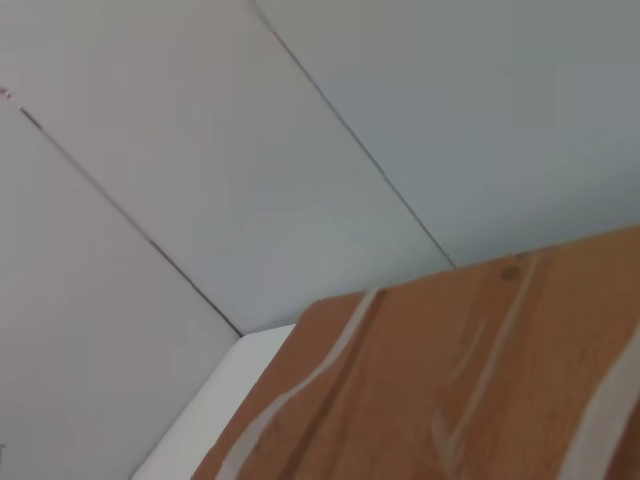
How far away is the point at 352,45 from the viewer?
57.8cm

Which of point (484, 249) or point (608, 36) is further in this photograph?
point (484, 249)

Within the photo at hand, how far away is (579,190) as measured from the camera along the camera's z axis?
567mm

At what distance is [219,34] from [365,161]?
0.672 feet

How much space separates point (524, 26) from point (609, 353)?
0.328m

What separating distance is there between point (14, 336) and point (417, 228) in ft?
1.890

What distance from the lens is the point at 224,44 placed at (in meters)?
0.650

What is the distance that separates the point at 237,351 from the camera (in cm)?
104.5

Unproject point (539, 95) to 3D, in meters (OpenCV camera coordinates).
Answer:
(0.183, -0.126, 0.525)

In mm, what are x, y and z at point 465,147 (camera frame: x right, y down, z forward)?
(136, -92, 595)

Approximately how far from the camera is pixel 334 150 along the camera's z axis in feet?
2.227

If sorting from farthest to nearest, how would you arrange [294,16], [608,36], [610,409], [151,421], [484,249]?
[151,421], [484,249], [294,16], [608,36], [610,409]

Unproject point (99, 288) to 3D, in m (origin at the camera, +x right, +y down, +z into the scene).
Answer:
(-0.351, 0.073, 0.941)

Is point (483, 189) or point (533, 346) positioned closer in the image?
point (533, 346)

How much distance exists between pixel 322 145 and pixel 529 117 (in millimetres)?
232

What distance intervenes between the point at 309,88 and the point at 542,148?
24.2cm

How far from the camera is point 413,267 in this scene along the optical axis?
29.43 inches

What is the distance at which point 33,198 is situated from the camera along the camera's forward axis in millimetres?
904

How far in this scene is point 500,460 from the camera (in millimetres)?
249

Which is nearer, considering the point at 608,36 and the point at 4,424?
the point at 608,36

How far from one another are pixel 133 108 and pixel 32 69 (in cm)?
16.7

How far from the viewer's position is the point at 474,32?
515mm

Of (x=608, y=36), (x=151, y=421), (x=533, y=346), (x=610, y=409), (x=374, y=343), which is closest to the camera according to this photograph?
(x=610, y=409)
